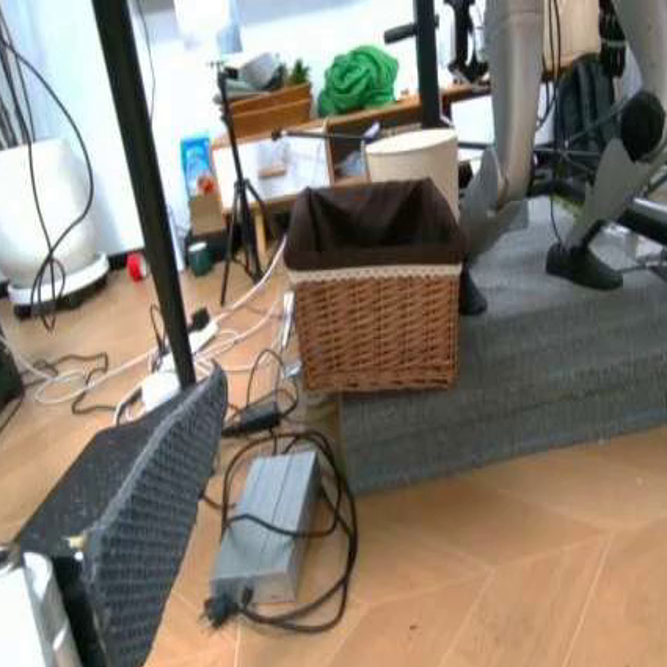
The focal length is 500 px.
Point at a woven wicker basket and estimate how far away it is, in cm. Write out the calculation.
Location: (377, 328)
Edge pixels: (299, 331), (457, 325)
Apparent size = sqrt((457 - 299)^2 + (331 - 325)^2) = 158 px
Real size ≈ 29.0 cm
Depth = focal length * real size / apparent size = 500 * 29.0 / 158 = 91.8 cm
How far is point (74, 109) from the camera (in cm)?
226.7
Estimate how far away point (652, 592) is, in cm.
72.0
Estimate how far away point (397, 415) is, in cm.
93.5
